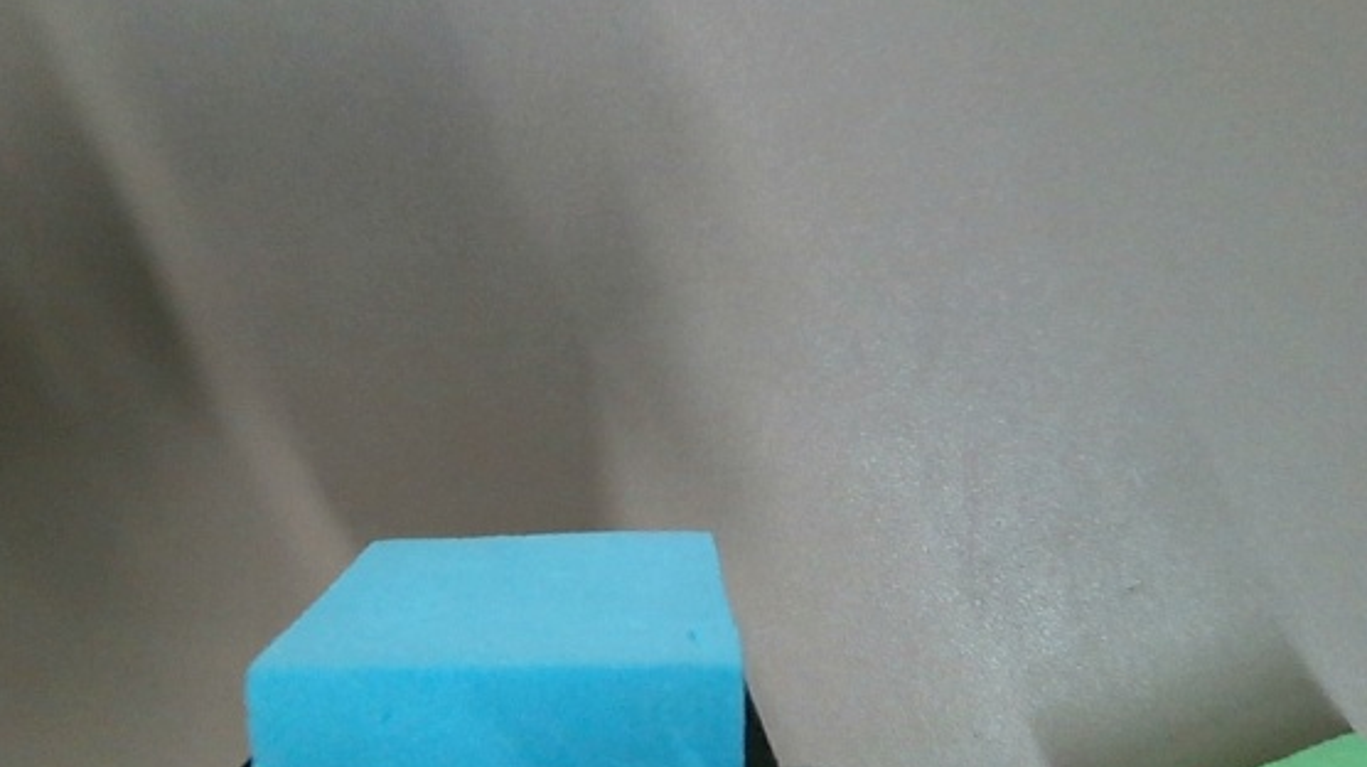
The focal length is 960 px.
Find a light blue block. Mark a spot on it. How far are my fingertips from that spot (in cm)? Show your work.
Where the fingertips would meet: at (528, 714), depth ≈ 16.4 cm
Light blue block: at (500, 721), depth ≈ 10.8 cm
Forward = object depth − fingertip depth = 10.8 − 16.4 = -5.6 cm
Right of the fingertips ≈ 0.0 cm
Down from the fingertips ≈ -1.9 cm
Straight-line distance = √(forward² + right² + down²) = √((-5.6)² + 0.0² + (-1.9)²) = 5.9 cm
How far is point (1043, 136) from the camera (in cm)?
21.8
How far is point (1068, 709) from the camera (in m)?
0.229
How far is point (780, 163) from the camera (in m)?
0.226
